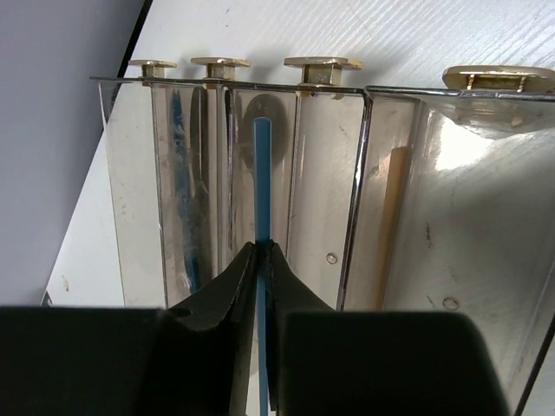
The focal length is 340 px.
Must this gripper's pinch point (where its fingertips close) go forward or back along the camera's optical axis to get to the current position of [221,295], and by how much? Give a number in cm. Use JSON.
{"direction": "back", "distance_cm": 6.2}

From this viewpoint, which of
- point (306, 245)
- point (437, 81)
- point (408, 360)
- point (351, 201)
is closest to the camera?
point (408, 360)

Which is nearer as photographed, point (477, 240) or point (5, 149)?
point (477, 240)

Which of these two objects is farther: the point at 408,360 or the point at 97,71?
the point at 97,71

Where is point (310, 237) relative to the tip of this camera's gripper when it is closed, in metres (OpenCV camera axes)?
(0.030, 0.001, 0.097)

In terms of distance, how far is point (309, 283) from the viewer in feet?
0.845

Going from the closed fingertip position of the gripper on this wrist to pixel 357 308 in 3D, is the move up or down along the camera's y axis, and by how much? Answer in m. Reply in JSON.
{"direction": "down", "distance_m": 0.048}

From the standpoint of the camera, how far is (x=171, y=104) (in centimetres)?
31.5

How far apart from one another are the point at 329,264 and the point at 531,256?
0.384ft

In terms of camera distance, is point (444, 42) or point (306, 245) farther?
point (306, 245)

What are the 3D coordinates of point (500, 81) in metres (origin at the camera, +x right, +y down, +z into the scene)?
(0.081, -0.048, 0.122)

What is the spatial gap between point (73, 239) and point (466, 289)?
601mm

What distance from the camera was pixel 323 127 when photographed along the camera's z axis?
21.9 cm

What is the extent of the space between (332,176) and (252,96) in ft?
0.283

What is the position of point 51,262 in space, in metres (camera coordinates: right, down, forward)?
(-0.459, 0.099, 0.682)

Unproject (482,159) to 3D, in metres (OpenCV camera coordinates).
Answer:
(0.101, -0.026, 0.166)

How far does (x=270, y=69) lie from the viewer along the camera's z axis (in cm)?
23.7

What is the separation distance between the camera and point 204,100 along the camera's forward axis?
0.929ft

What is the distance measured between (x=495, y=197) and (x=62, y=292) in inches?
31.01

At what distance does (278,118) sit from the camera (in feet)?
0.786

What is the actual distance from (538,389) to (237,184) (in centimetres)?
23.1

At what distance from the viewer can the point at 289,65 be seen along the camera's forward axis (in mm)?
175

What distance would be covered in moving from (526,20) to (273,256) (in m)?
0.150

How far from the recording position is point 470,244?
7.02 inches

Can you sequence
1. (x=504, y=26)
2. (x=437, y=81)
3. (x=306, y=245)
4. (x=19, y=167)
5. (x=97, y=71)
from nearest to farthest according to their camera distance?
(x=504, y=26) → (x=437, y=81) → (x=306, y=245) → (x=97, y=71) → (x=19, y=167)

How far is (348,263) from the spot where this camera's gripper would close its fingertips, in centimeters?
9.7

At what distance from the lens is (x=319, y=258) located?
0.246 meters
